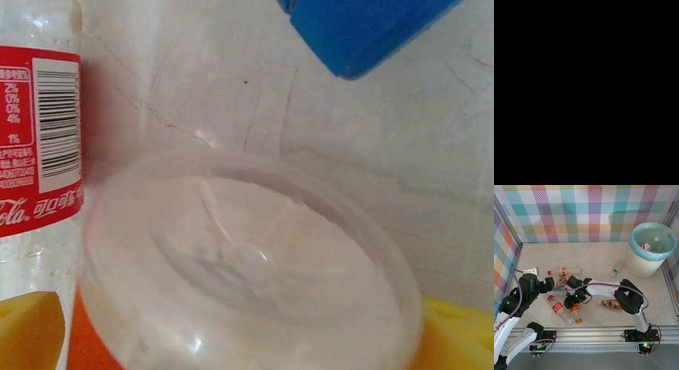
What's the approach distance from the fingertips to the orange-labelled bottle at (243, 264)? 1.1 cm
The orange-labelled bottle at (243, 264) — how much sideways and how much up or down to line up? right by 0.5 cm and up by 0.6 cm
